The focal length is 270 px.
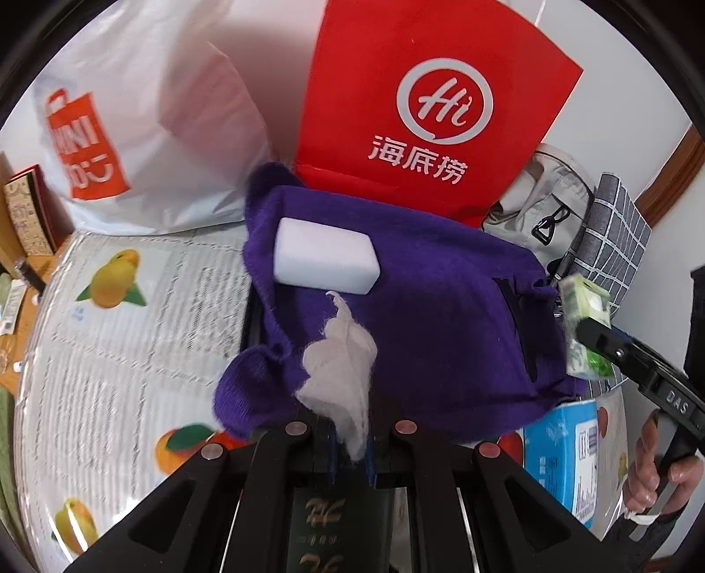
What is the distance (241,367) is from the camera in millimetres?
147

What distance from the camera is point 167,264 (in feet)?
0.669

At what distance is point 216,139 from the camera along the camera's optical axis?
15.5 centimetres

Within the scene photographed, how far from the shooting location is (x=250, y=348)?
157 mm

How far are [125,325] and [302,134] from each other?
22.7 cm

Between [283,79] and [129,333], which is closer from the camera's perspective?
[129,333]

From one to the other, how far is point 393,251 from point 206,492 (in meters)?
0.260

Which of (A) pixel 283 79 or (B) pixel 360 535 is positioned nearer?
(B) pixel 360 535

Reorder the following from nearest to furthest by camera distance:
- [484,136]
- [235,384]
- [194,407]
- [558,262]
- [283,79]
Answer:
[235,384] → [194,407] → [484,136] → [283,79] → [558,262]

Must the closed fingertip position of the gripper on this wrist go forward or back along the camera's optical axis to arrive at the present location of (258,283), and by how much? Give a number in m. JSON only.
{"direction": "forward", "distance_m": 0.049}

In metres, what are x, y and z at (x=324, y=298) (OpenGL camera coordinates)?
(-0.020, 0.006, -0.226)

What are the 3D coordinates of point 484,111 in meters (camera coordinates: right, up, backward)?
(0.117, 0.168, -0.167)

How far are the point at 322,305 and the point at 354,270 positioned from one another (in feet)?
0.129

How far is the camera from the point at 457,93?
6.16 inches

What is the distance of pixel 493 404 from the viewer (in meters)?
0.198

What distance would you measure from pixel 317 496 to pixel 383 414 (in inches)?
2.57

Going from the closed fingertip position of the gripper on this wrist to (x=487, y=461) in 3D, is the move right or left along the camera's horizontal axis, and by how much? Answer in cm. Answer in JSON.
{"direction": "right", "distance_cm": 3.8}

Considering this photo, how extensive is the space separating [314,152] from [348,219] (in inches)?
2.93

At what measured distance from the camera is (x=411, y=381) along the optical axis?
210 millimetres

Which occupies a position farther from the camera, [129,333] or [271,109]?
[271,109]

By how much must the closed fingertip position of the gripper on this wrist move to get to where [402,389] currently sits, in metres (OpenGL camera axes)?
(0.043, -0.031, -0.074)

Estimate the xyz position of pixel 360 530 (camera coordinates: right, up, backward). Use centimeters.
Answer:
(0.6, -11.3, -10.2)

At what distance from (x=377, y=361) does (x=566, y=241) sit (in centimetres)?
31.5

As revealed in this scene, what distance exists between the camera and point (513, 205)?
28.1cm

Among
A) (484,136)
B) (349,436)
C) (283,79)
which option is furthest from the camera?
(283,79)

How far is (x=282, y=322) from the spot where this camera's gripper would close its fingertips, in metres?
0.089

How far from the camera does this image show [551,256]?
0.298 metres
